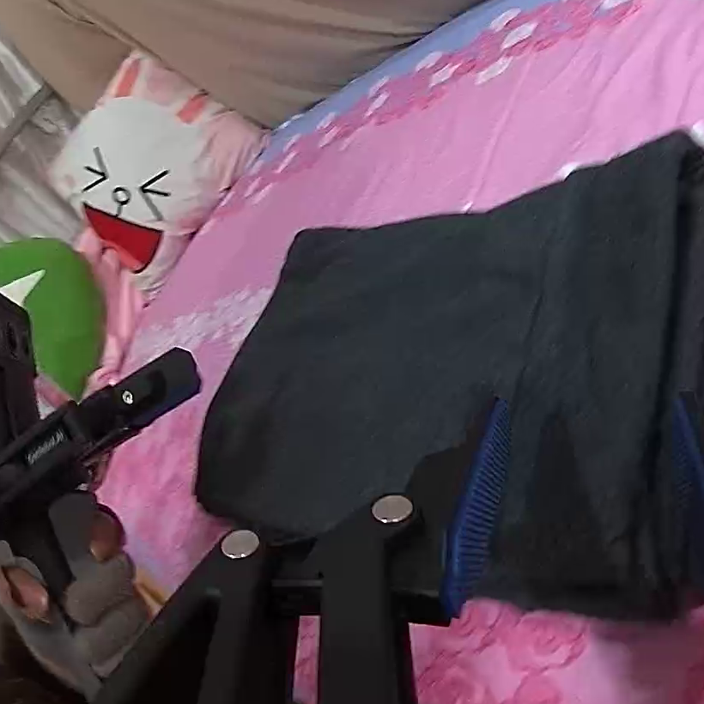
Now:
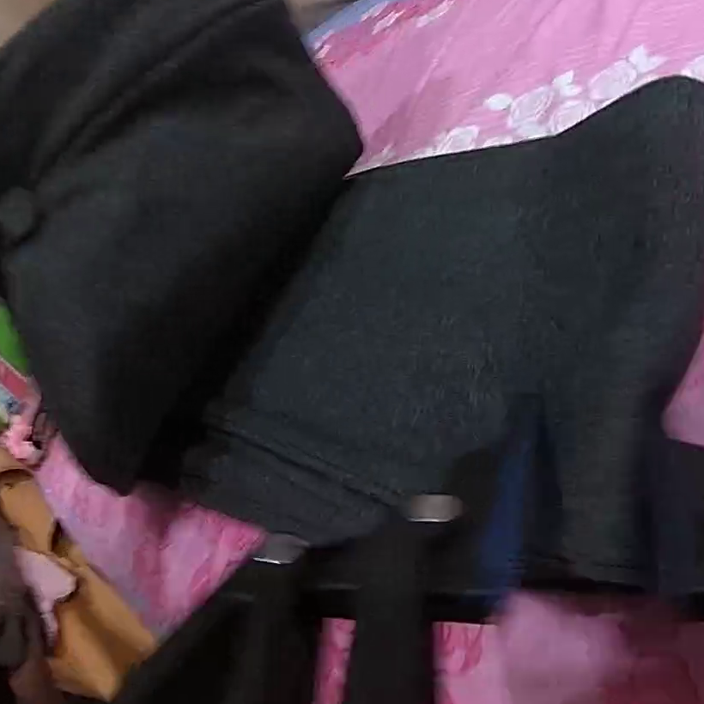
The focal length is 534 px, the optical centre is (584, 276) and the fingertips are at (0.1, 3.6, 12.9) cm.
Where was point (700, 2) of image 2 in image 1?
out of view
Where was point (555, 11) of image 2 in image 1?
[615, 78]
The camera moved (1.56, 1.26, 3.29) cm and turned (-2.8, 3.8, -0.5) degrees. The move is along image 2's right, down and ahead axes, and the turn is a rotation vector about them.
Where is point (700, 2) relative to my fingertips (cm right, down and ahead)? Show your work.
Same point in image 1: out of view, so can't triangulate
Depth ≈ 22.4 cm
Right of the camera ≈ 5.5 cm
Down from the camera ≈ -13.0 cm
Offset = (right, down, depth) − fingertips = (5.5, -13.0, 22.4) − (0.1, 3.6, 12.9) = (5.4, -16.6, 9.5) cm
Between the fingers? no
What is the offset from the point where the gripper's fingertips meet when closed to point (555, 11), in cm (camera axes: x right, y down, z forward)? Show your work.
Same point in image 1: (615, 78)
Lens distortion: too large to triangulate
Depth ≈ 27.7 cm
Right of the camera ≈ -1.7 cm
Down from the camera ≈ -15.1 cm
Offset = (right, down, depth) − fingertips = (-1.7, -15.1, 27.7) − (0.1, 3.6, 12.9) = (-1.8, -18.7, 14.8) cm
Between the fingers? no
